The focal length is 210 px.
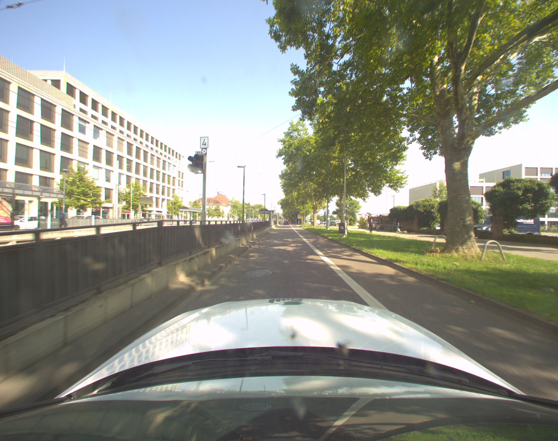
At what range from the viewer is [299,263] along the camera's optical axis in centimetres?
744

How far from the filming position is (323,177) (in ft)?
83.1

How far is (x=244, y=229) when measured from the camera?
13433mm

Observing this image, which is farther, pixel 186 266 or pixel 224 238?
pixel 224 238

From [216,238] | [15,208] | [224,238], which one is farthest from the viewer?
[15,208]

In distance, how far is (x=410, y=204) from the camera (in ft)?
82.6

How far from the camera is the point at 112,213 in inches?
1696

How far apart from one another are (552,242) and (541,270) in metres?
11.0

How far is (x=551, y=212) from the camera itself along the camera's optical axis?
13.5m

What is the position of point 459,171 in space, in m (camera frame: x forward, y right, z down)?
(8.06, 6.82, -1.81)

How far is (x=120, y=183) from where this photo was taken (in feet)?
150

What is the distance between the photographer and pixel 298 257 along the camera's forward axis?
8.64 metres

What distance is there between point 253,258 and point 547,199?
19.1 meters

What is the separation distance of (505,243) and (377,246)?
28.6 ft

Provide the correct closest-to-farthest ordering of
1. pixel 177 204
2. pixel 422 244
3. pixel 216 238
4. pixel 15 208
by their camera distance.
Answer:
pixel 216 238, pixel 422 244, pixel 15 208, pixel 177 204

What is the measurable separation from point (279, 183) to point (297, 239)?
30229 mm

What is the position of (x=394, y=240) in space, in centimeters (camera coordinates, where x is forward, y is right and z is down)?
(1376, 737, 138)

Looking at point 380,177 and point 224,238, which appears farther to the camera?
point 380,177

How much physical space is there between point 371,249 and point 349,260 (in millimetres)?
2047

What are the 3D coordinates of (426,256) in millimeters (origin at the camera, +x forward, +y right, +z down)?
(7651, 5264, 1348)

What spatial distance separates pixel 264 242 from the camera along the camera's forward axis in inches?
582

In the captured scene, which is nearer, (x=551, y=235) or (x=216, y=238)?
(x=216, y=238)

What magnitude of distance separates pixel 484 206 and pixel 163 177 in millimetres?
69108
